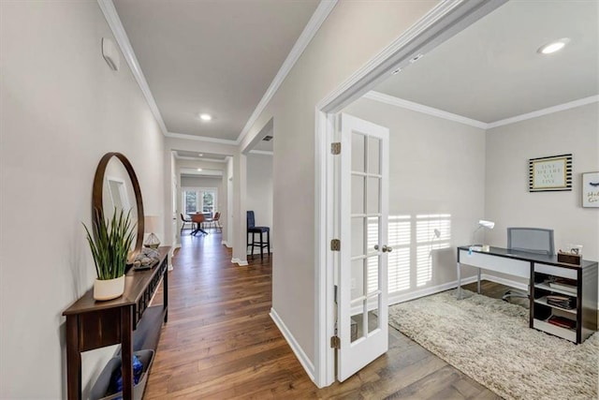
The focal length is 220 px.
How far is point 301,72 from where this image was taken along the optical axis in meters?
1.93

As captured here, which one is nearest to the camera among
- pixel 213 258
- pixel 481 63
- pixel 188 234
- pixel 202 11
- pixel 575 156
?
pixel 202 11

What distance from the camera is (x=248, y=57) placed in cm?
211

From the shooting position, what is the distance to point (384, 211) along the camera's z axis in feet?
6.47

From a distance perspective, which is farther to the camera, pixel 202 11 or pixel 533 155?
pixel 533 155

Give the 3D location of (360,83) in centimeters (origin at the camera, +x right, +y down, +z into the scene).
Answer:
(35, -66, 126)

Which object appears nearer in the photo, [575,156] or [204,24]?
[204,24]

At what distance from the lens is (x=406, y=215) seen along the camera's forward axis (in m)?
3.00

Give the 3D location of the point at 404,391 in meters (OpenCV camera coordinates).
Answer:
(0.75, 1.36, 1.59)

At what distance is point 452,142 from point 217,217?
9.11 metres

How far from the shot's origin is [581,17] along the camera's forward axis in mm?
1588

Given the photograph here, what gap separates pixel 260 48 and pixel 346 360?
265 cm

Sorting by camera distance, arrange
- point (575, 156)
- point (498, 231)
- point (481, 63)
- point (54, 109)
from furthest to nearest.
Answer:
1. point (498, 231)
2. point (575, 156)
3. point (481, 63)
4. point (54, 109)

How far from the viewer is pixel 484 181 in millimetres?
3791

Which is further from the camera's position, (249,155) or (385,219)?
(249,155)

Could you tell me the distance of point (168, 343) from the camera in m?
2.11

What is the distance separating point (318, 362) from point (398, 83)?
2.84 metres

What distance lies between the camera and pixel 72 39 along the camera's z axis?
1178 mm

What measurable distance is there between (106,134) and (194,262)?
12.9 feet

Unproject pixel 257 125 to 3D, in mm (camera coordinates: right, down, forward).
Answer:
(-628, -1129, 3359)

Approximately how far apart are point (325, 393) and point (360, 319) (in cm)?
76

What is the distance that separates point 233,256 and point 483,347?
441 centimetres

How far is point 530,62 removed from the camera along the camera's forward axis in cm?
212
